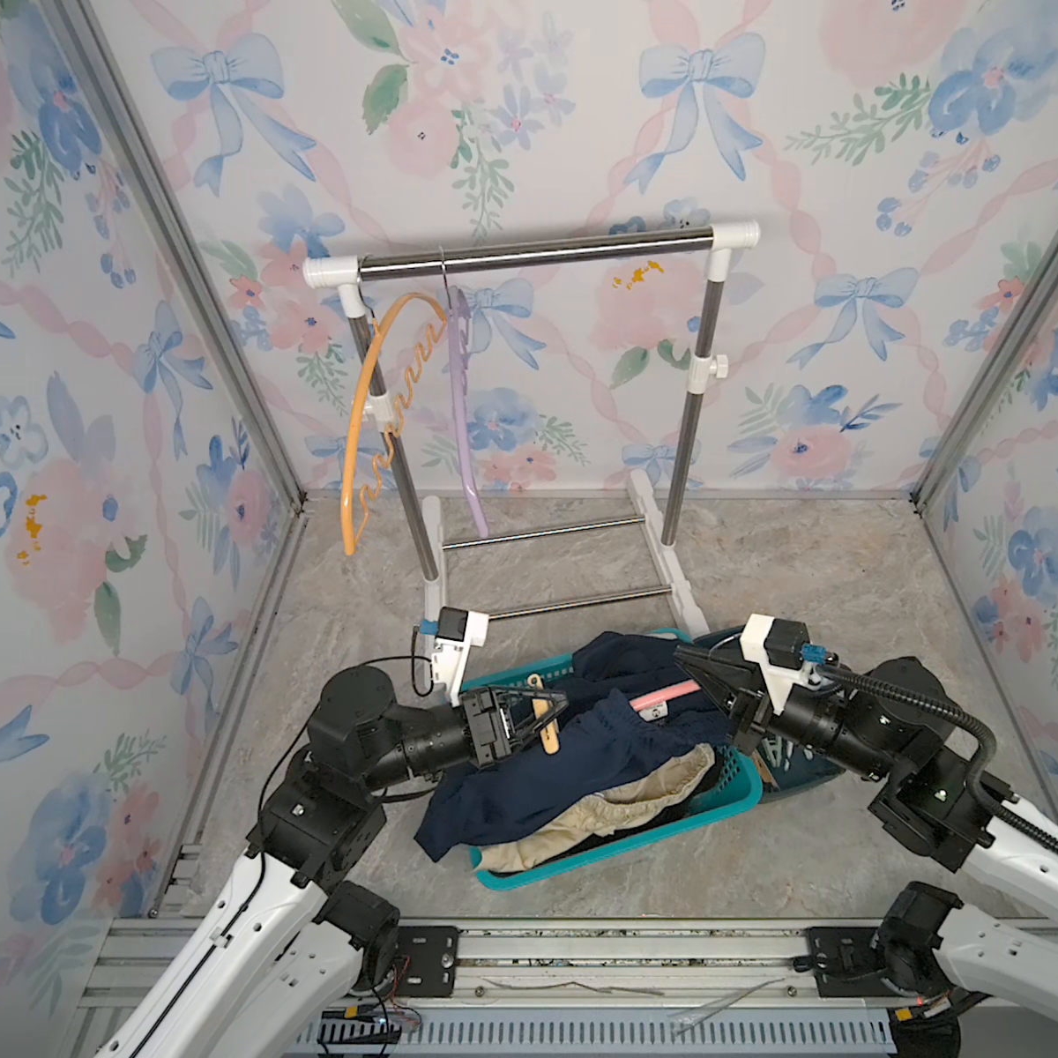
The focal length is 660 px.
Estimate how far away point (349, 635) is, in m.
1.045
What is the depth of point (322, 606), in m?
1.077
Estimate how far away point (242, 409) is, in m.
1.075
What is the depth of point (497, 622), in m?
1.045
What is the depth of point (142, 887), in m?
0.843
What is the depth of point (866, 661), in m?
1.017
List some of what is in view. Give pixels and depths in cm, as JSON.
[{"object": "silver aluminium corner post", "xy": [224, 324], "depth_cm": 97.8}]
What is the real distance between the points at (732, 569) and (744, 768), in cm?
41.0
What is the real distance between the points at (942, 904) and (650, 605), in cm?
55.6
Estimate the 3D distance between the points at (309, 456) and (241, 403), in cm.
16.0
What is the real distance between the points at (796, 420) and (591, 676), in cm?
62.2
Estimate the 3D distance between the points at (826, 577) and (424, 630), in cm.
76.2
